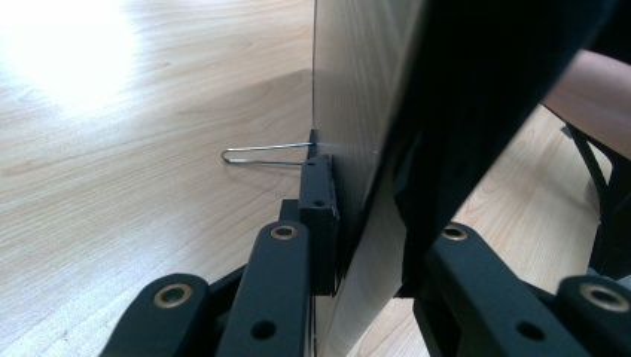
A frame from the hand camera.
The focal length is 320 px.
[request] Work out how far the point at <282, 33> is from the camera's viewpoint. Give it in centimeters.
[reply] 38.5 cm.
[request] Quick one: depth of the point at <289, 244>, in centimeters?
[reply] 7.2 cm.
[request] Need the farther of the point at <23, 176> and the point at <183, 143> from the camera.
[reply] The point at <183, 143>.
[request] What's the distance to the point at <113, 150> from the camera position, in centimeters?
[reply] 22.6 cm.
[request] Estimate depth: the point at <353, 247>. Give it in centimeters.
[reply] 7.4 cm.
[request] Can you tell how far the point at <157, 287> is from the camera, in centimeters?
[reply] 6.0 cm.
